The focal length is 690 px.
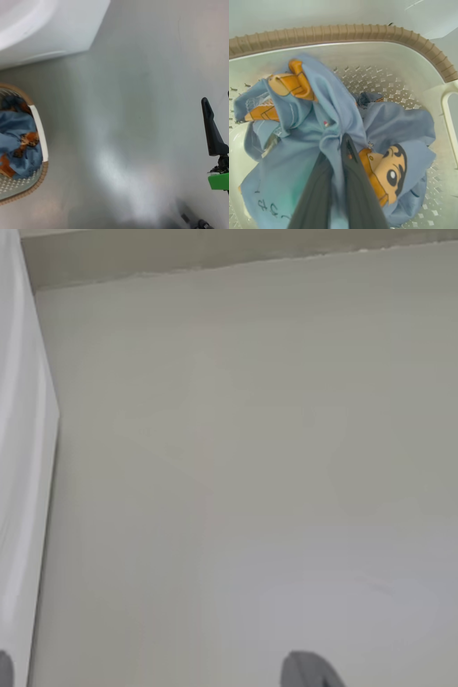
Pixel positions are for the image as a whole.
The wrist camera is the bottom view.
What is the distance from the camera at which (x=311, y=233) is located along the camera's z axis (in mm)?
988

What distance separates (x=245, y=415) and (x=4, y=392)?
29.0 centimetres

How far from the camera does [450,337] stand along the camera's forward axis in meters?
0.810

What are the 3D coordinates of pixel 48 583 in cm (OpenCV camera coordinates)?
(-14.4, 10.0, 53.5)

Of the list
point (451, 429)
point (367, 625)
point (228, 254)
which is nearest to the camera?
point (367, 625)

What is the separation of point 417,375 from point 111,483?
1.092 feet

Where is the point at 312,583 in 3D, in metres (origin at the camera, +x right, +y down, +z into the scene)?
(0.062, 0.096, 0.532)

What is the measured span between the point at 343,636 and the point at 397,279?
1.856ft

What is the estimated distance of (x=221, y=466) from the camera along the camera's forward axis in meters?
0.647

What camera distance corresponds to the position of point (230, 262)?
3.264ft

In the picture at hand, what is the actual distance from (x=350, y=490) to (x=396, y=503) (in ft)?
0.127

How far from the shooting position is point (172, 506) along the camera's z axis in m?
0.607

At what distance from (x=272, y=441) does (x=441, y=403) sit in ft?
0.555

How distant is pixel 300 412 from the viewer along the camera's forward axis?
27.97 inches

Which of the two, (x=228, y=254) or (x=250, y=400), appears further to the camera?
(x=228, y=254)

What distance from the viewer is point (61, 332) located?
871 millimetres

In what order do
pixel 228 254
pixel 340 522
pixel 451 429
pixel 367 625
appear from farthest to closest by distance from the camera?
pixel 228 254, pixel 451 429, pixel 340 522, pixel 367 625

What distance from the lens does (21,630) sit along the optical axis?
0.446 m

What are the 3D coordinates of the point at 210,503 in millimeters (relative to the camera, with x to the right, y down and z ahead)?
(-18, 40, 608)

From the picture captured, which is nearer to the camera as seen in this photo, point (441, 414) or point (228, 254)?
point (441, 414)

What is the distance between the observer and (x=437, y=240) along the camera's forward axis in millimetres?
1004

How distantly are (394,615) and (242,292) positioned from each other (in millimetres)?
534
